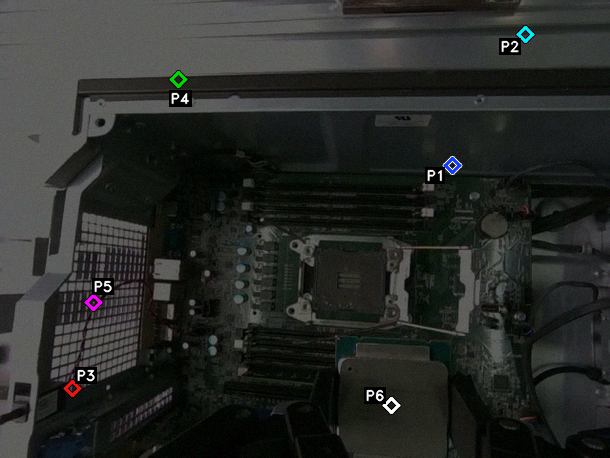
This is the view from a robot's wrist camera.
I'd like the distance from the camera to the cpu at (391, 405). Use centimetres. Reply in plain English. The camera is 13.9 centimetres from the cpu at (391, 405).
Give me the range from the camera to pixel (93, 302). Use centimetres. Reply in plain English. Its depth is about 23.2 centimetres.
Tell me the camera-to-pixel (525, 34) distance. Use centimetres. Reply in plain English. Somewhere near 30.3 centimetres.
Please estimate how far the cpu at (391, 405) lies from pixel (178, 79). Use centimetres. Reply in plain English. Close to 17.5 centimetres.
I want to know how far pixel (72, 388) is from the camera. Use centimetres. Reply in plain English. Its depth is about 21.4 centimetres.
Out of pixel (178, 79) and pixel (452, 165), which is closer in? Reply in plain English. Pixel (178, 79), by the look of it.
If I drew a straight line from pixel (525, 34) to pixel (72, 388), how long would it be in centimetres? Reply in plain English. Approximately 40.6 centimetres.
